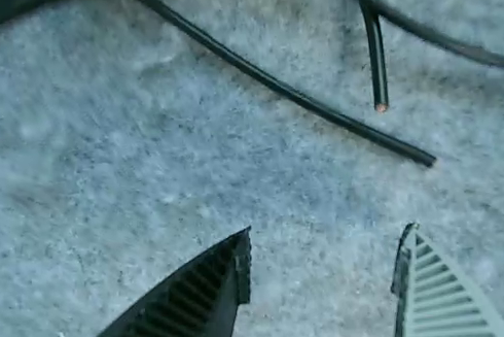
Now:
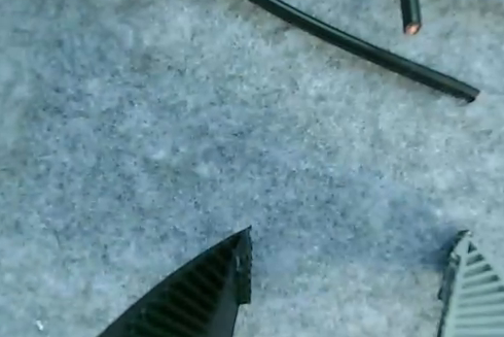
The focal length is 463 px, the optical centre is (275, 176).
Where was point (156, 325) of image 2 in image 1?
on the gripper
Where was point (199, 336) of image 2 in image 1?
on the gripper
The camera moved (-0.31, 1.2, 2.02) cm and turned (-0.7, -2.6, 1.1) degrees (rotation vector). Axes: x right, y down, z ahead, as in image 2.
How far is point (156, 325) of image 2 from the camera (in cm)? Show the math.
In image 1: it moves with the camera, so can't triangulate
Depth ≈ 9.5 cm
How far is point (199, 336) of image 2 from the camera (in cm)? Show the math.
In image 1: it moves with the camera, so can't triangulate
Depth ≈ 9.6 cm
